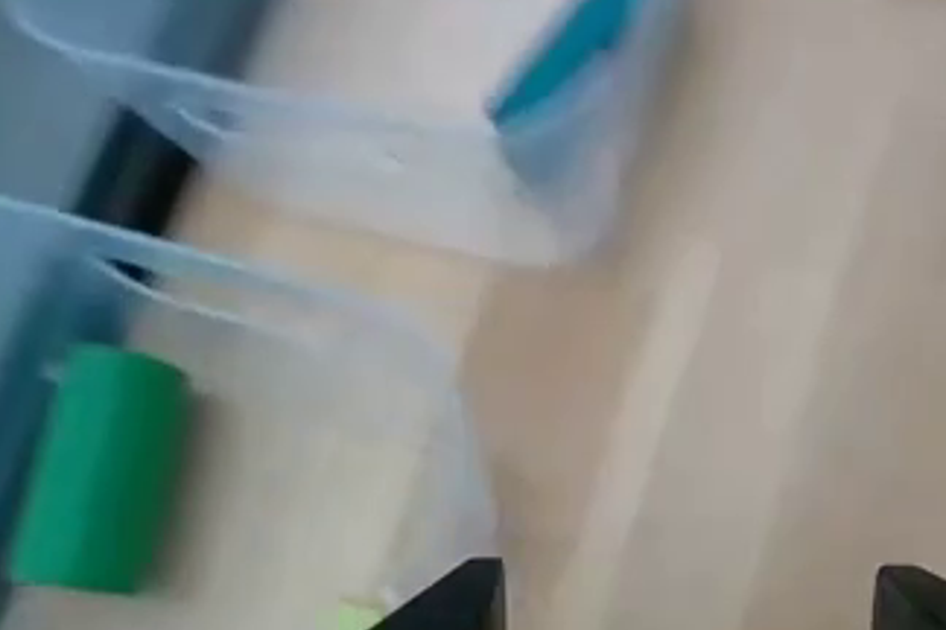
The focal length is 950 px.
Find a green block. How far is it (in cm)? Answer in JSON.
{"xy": [94, 471], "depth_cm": 23.6}
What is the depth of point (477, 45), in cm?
28.4
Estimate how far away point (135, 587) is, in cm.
24.4
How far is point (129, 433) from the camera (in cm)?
24.1
